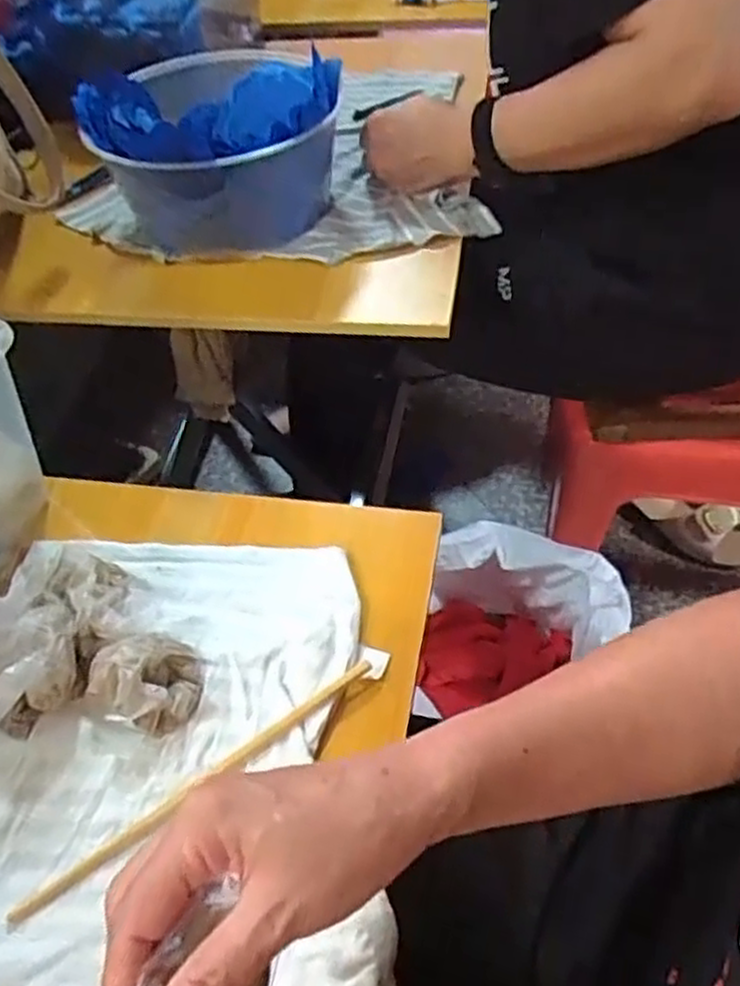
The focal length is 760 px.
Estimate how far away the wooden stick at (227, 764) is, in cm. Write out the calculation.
Opposite edges: (7, 923), (370, 663)
Physical span ≈ 24.8 cm
Apparent span = √((370 - 7)² + (923 - 663)²) = 447 px
Depth = focal length × physical span / apparent span = 760 × 24.8 / 447 = 42.2 cm
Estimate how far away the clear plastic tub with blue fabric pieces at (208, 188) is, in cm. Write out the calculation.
Opposite edges: (75, 120), (335, 120)
Physical span ≈ 24.1 cm
Apparent span = 335 - 75 = 260 px
Depth = focal length × physical span / apparent span = 760 × 24.1 / 260 = 70.4 cm
